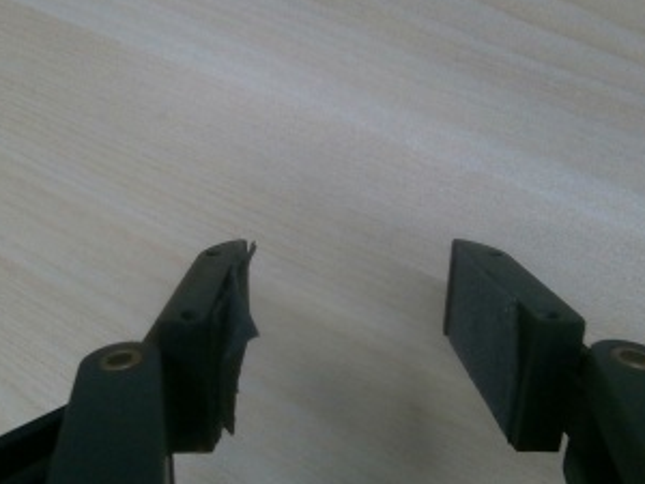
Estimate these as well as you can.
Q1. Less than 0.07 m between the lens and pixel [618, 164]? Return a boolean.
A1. false

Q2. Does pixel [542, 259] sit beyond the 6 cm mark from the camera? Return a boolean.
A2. true

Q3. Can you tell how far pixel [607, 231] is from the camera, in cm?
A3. roughly 12.2 cm

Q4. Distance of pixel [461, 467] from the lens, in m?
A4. roughly 0.124 m

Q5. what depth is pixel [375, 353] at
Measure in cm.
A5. roughly 13.0 cm

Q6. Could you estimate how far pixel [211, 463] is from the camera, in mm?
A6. roughly 135 mm

